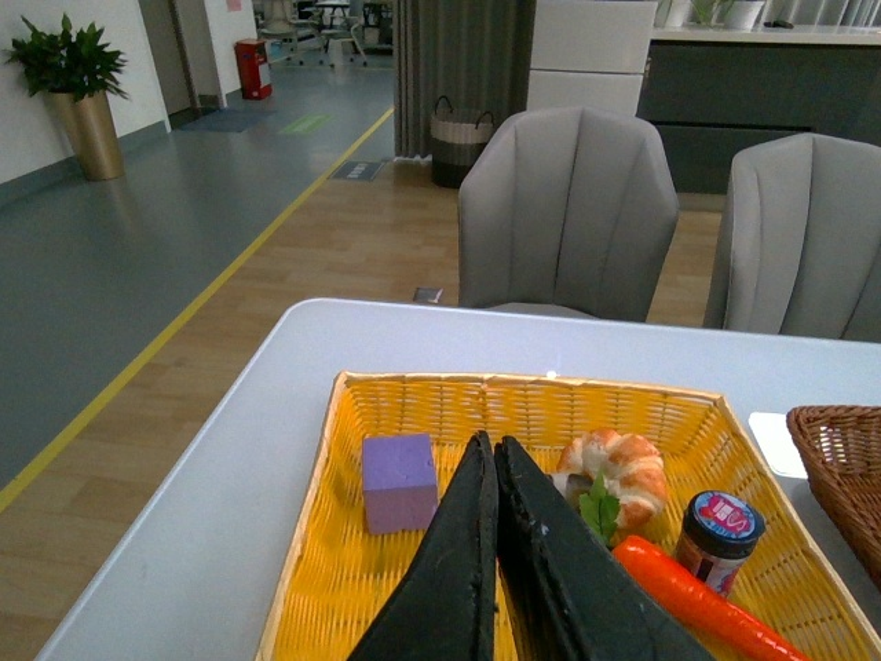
Which way should the brown basket at x=836, y=439 slide to get farther from the centre of the photo, right or left?
a. left
b. right
b.

If someone blew on the brown basket at x=836, y=439 from the side facing the middle of the photo, which way would it drift in the image, left or right?
a. left
b. right
b.

